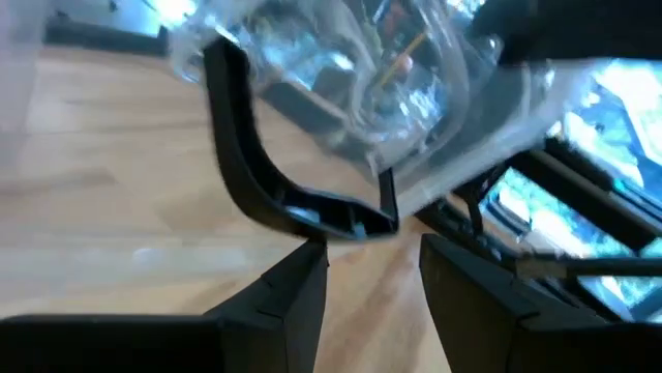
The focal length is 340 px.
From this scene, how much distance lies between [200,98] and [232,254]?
0.791ft

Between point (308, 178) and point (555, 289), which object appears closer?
point (308, 178)

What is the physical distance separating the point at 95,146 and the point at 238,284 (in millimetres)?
154

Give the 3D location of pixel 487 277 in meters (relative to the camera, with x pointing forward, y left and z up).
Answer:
(0.071, -0.033, -0.019)

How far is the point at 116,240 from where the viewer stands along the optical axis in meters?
0.20

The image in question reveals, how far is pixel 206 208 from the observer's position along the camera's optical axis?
25.5 centimetres

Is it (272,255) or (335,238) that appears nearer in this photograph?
(335,238)

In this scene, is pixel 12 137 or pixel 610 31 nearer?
pixel 610 31

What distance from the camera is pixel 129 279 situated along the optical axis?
0.18 metres

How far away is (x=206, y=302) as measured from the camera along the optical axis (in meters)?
0.19

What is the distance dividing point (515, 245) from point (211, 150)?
0.43 metres

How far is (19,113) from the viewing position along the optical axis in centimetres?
23.8

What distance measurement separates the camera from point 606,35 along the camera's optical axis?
0.10m

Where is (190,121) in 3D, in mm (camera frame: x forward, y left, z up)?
(346, 148, 71)

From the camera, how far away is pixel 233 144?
0.07 m

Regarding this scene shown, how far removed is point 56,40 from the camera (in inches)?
13.45

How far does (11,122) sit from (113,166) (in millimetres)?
68

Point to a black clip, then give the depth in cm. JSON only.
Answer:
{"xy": [259, 176], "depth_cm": 7.8}
